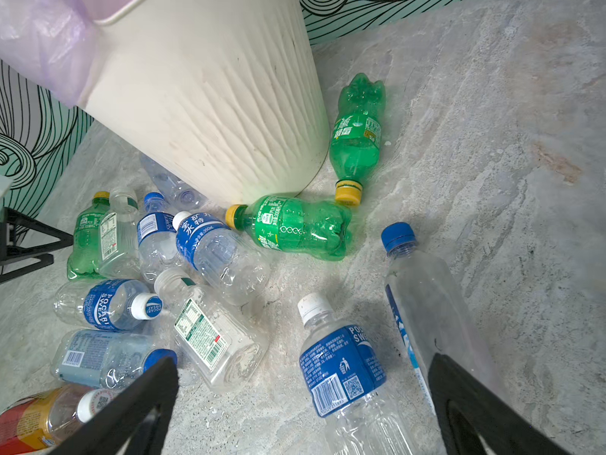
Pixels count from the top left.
Let me know the depth of the spot at pixel (x=124, y=298). Approx. 12.9 inches
Please identify which of the spot at pixel (x=386, y=27) and the spot at pixel (x=208, y=223) is nearest the camera. The spot at pixel (x=208, y=223)
camera to the spot at pixel (x=221, y=102) distance pls Approx. 8.5 inches
Tell me how far into the scene the spot at pixel (x=320, y=300) sits, measured from the camera. Approx. 9.7 inches
How far from the camera would you say the spot at pixel (x=27, y=29) is? Approx. 5.5 inches
Say how far the spot at pixel (x=124, y=298) is from the spot at pixel (x=433, y=16). Approx. 23.6 inches
Is the separation between the spot at pixel (x=433, y=16) and the camera under 40 inches? Write 1 for yes and 0 for no. 1
Report the point-to-point distance between the spot at pixel (x=320, y=300) and the spot at pixel (x=386, y=27). Approx. 17.6 inches
